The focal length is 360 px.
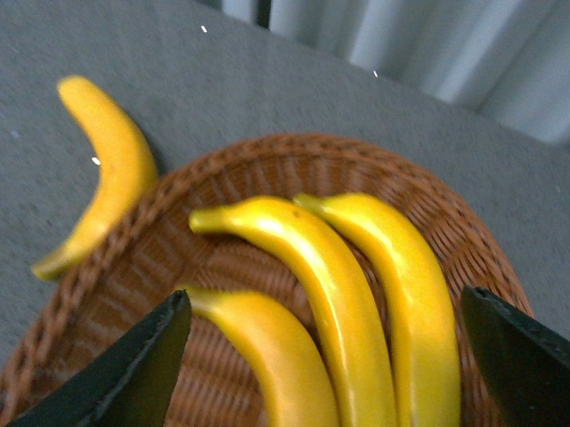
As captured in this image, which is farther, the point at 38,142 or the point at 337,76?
the point at 337,76

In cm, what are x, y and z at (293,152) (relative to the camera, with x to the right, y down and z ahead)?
(0.6, -4.8, 25.9)

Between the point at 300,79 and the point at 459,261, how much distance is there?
0.268m

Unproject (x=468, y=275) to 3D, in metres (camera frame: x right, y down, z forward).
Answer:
(0.125, 0.039, 0.240)

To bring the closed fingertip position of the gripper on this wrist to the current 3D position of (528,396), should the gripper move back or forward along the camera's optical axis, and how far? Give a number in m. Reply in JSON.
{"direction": "back", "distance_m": 0.023}

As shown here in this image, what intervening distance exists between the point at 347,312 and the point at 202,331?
0.096m

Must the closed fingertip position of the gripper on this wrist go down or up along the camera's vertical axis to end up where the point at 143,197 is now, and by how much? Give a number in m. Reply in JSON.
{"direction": "up", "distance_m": 0.035}

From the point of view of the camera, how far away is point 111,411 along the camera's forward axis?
0.064 metres

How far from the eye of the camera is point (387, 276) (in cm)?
24.1

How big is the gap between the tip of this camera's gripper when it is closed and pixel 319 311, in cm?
12.6

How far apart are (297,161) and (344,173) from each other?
0.038 metres

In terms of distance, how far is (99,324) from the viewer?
0.196 metres

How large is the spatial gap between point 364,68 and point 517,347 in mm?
421

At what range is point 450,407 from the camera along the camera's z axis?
0.197 meters

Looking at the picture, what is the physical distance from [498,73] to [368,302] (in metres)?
0.334

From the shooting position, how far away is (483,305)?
0.303ft

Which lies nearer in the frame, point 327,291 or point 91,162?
point 327,291

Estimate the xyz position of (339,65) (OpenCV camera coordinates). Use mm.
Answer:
(66, -187, 433)

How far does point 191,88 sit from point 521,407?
0.373 meters

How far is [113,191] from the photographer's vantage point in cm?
24.8

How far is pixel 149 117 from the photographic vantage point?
33.9 cm

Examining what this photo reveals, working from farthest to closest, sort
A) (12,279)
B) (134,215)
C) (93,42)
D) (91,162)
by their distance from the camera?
1. (93,42)
2. (91,162)
3. (12,279)
4. (134,215)

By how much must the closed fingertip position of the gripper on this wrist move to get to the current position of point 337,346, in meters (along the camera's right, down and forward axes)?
(0.022, 0.052, 0.105)

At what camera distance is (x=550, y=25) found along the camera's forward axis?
1.149 ft

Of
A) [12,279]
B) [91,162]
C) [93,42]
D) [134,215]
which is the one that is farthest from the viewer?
[93,42]

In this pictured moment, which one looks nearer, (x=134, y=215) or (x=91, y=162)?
(x=134, y=215)

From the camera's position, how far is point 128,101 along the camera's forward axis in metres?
0.346
